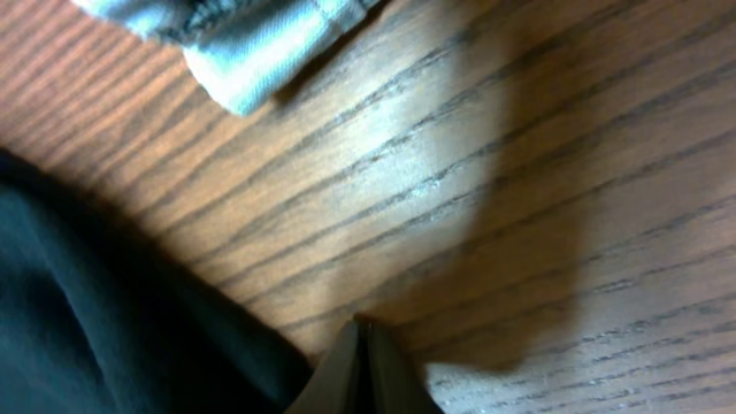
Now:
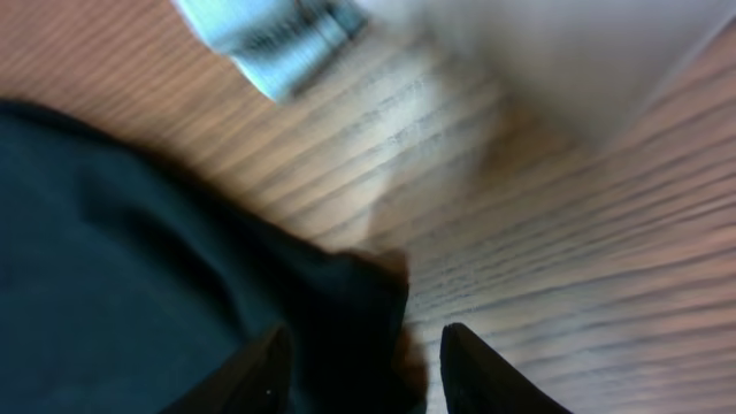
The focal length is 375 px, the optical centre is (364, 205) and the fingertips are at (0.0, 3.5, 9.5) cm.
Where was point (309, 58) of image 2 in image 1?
[299, 47]
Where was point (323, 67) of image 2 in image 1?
[321, 62]
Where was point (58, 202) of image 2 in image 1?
out of view
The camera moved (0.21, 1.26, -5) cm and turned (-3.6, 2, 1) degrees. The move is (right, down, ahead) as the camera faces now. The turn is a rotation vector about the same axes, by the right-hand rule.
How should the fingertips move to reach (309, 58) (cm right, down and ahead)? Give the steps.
Same point in image 1: (299, 47)
Lens distortion: small
Corrected for the turn = (299, 47) rotated by (3.6, -2, -1) degrees = (280, 19)
Disparity in y = 19 − 58 = -39 px
Pixels from centre = 19 − 205 = -186 px
Depth = (focal length × move down − pixels from centre × move ahead) / disparity = (375 × 1.26 − (-186) × (-5)) / (-39) = (472.5 − 930) / (-39) = -457.5 / (-39) = 11.7 cm
Right of the camera = (x − centre x) × depth / focal length = (309 − 364) × 11.7 / 375 = -1.7 cm
Down from the camera = (y − centre y) × depth / focal length = (58 − 205) × 11.7 / 375 = -4.6 cm
Offset = (right, down, depth) − fingertips = (-1.7, -4.6, 11.7) − (0.0, 3.5, 9.5) = (-1.7, -8.1, 2.2) cm
Between the fingers? no
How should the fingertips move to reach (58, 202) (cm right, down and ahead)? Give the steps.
Same point in image 1: out of view, so can't triangulate
Depth ≈ 17.0 cm
Right of the camera ≈ -14.1 cm
Down from the camera ≈ -0.1 cm
Offset = (right, down, depth) − fingertips = (-14.1, -0.1, 17.0) − (0.0, 3.5, 9.5) = (-14.1, -3.6, 7.5) cm
Between the fingers? no
